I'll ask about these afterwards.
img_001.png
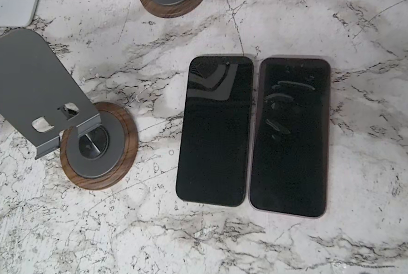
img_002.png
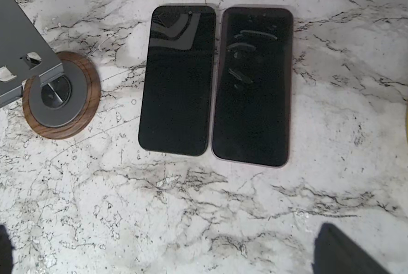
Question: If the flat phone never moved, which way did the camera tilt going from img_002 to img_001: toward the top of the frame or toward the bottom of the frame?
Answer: Toward the top of the frame.

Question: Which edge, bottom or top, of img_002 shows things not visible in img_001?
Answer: Bottom.

